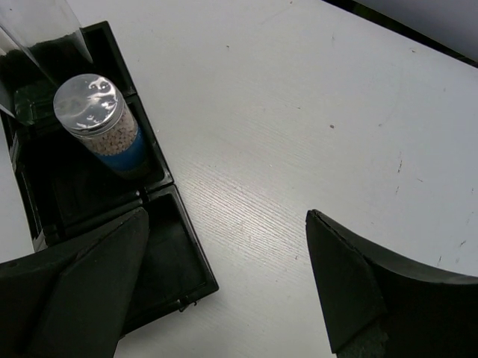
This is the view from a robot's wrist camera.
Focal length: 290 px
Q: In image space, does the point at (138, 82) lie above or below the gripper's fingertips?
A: above
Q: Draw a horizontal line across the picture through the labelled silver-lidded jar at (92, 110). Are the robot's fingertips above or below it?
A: below
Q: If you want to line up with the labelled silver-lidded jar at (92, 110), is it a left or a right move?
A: left
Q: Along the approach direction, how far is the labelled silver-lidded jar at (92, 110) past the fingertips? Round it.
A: about 13 cm
